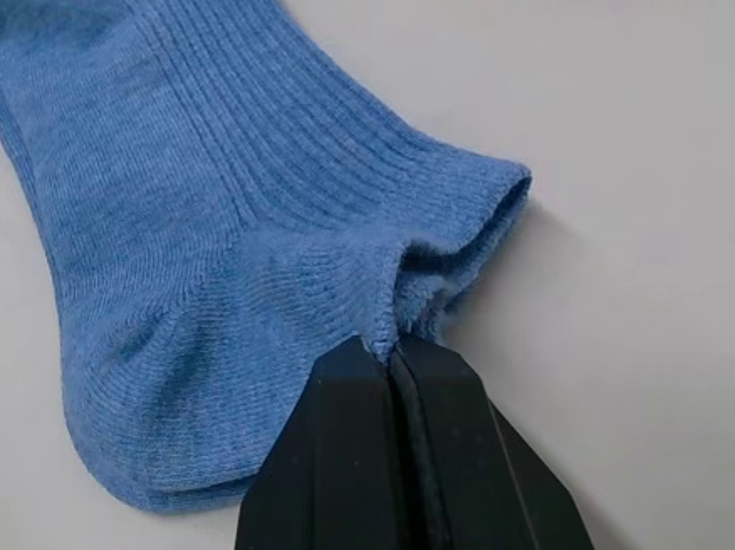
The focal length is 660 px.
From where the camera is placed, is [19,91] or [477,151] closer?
[477,151]

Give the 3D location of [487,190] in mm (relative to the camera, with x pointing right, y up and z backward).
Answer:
(22, 16, -123)

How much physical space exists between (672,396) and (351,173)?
0.073 m

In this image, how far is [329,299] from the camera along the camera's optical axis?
10.8 cm

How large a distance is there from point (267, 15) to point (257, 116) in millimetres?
34

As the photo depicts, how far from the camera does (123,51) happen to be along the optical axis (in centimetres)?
16.9

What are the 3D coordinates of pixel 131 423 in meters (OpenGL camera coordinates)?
(-0.042, -0.027, -0.115)

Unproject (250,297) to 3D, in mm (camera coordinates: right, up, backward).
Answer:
(-22, -4, -122)

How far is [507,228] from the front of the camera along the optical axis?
125mm

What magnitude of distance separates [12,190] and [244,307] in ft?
0.267

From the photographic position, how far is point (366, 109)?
0.144 meters

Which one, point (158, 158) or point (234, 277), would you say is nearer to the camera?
point (234, 277)

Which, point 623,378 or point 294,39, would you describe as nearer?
point 623,378

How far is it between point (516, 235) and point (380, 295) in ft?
0.130

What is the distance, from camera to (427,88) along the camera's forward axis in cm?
14.9

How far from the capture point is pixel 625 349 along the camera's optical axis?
0.119m

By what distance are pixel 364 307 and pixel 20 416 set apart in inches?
3.16

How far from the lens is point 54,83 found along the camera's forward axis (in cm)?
17.0

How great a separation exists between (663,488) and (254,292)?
78 millimetres

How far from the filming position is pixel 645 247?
0.127 meters

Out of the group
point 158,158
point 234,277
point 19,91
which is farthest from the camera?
point 19,91

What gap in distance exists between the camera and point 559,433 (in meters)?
0.114

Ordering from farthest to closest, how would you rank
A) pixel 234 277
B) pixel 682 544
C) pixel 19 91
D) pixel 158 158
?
pixel 19 91 → pixel 158 158 → pixel 234 277 → pixel 682 544
